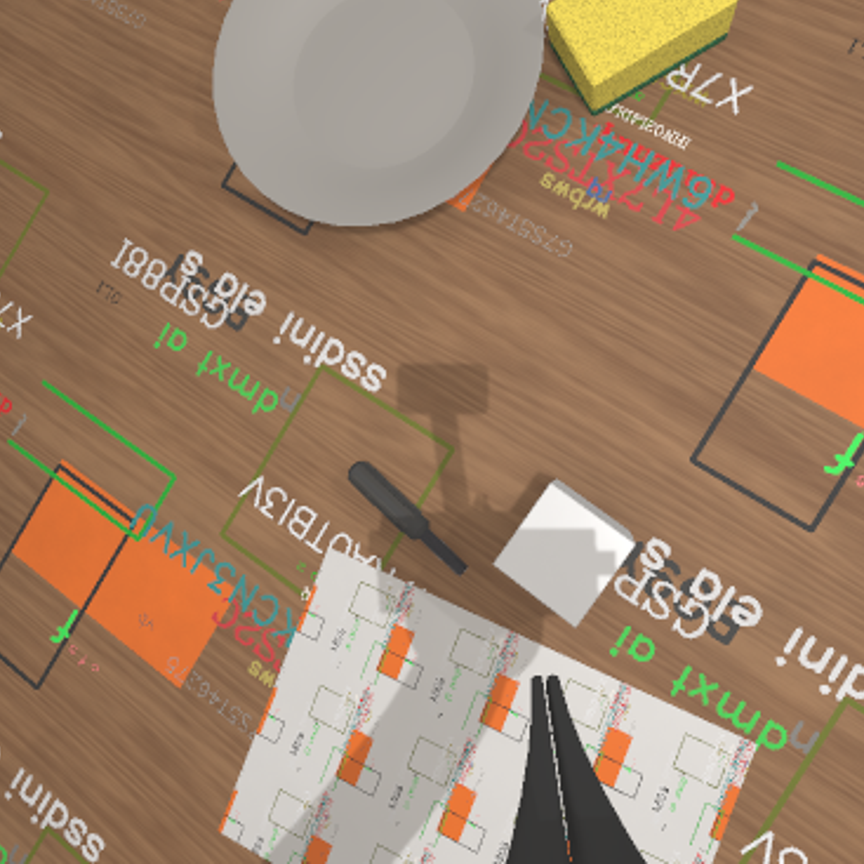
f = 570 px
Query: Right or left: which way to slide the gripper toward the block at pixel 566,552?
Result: right
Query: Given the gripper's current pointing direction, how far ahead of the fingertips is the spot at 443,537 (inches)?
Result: 9.3
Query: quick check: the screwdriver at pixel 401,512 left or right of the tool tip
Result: left
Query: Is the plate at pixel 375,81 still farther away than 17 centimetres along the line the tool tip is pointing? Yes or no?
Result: yes
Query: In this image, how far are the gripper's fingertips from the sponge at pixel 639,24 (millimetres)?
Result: 382
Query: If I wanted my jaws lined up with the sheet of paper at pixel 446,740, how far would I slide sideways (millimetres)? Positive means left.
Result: 35
